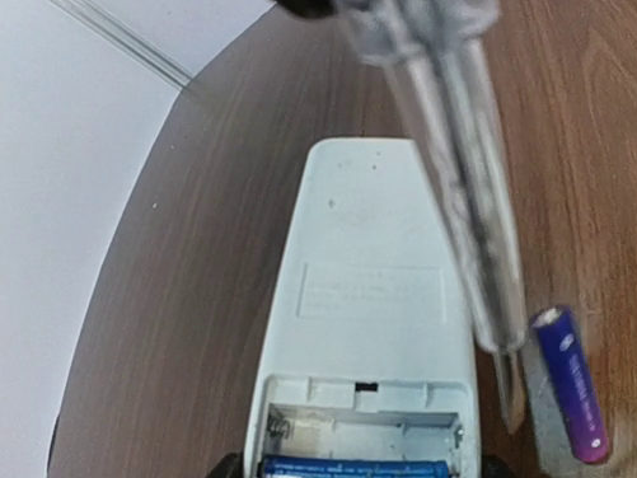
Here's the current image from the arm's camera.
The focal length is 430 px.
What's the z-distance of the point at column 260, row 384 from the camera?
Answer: Depth: 9.8 centimeters.
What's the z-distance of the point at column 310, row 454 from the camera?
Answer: Depth: 9.2 centimeters.
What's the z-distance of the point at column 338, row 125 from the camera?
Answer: Depth: 26.0 centimeters.
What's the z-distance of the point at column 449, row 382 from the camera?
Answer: Depth: 9.1 centimeters.
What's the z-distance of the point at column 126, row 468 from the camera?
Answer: Depth: 26.3 centimeters.
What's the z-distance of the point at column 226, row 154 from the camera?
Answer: Depth: 37.7 centimeters.
